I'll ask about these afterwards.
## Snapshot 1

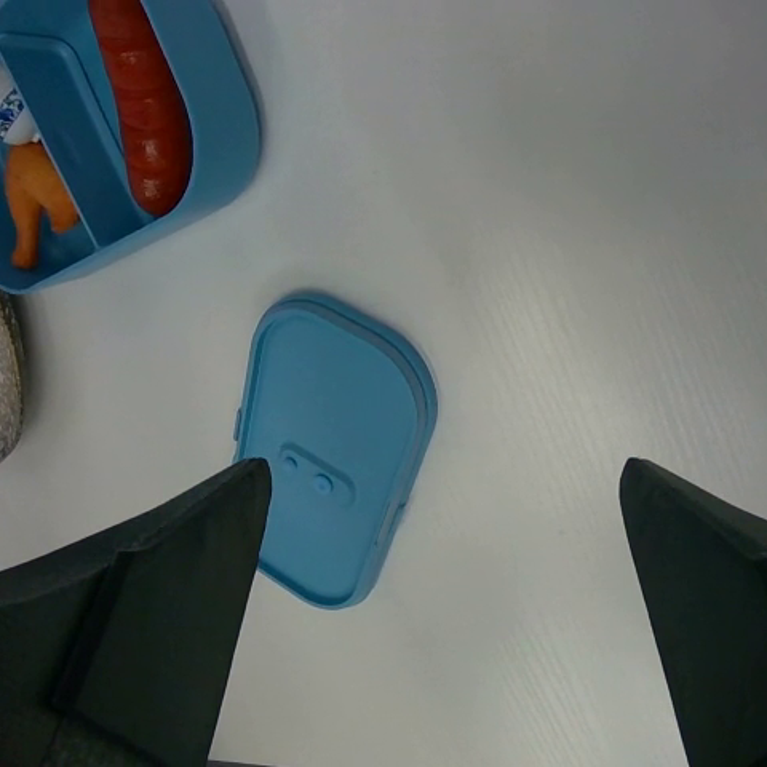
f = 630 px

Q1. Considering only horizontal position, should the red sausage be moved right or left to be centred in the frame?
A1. right

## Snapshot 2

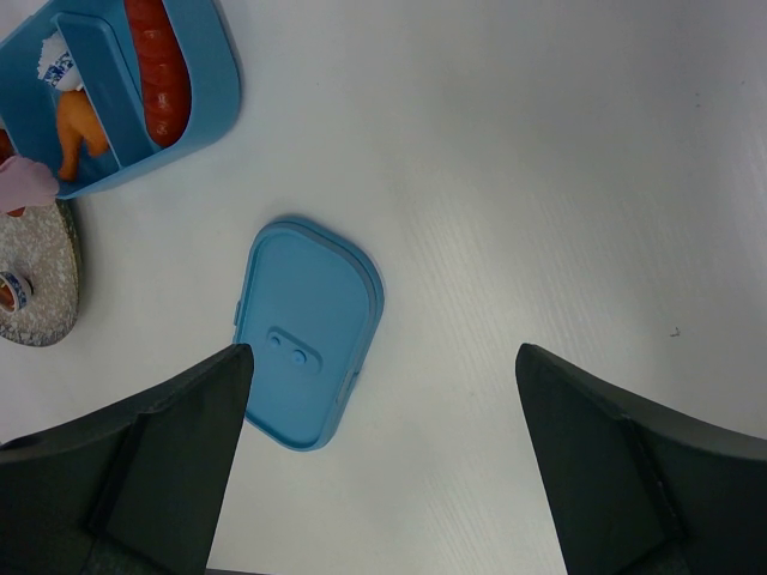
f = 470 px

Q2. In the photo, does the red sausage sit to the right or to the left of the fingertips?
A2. left

